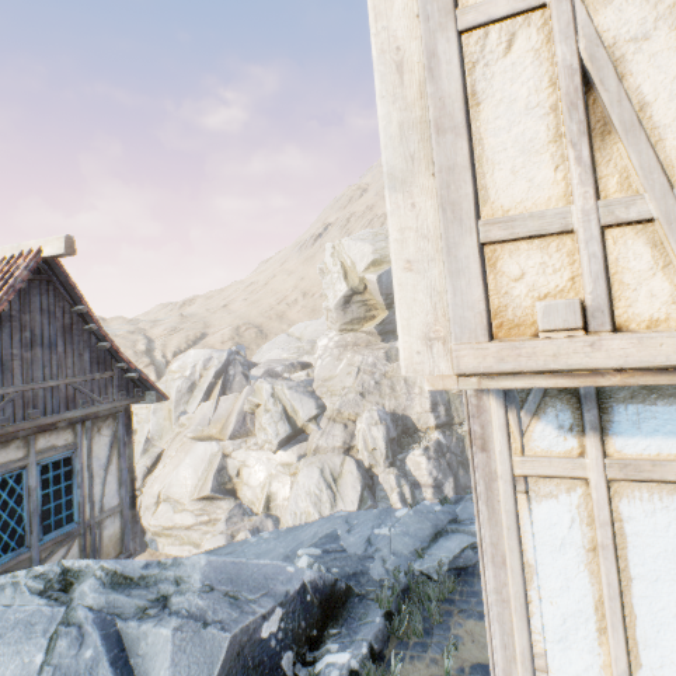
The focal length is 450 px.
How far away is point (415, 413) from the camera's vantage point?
105 ft

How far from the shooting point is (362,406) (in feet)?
108

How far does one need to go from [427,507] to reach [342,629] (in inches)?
144

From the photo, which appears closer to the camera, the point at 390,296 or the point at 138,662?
the point at 138,662

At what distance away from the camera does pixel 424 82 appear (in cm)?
188

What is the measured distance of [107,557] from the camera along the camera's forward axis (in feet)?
30.2

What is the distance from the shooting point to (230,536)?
27.8 meters

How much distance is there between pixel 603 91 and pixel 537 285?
75cm

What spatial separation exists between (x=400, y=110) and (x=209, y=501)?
3143 cm

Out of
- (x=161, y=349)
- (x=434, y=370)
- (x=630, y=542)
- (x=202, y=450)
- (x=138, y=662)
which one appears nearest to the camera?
(x=434, y=370)

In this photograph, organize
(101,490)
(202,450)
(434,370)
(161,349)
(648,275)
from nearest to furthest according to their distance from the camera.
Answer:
(648,275) < (434,370) < (101,490) < (202,450) < (161,349)

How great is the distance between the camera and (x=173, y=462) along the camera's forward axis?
107ft

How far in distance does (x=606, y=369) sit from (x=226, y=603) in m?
5.36

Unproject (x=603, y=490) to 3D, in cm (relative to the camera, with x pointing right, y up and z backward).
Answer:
(127, -71, -215)

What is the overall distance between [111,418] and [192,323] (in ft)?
191

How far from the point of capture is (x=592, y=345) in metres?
1.60

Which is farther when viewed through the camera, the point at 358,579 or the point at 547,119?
the point at 358,579

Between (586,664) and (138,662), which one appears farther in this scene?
(138,662)

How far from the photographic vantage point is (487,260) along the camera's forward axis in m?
1.79

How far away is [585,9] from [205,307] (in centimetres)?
7891

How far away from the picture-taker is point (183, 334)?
193 ft

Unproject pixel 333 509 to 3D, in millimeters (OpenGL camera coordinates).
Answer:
(-166, -9692, -26970)

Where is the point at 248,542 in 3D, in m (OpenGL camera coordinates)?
(-1.77, -4.08, -9.71)
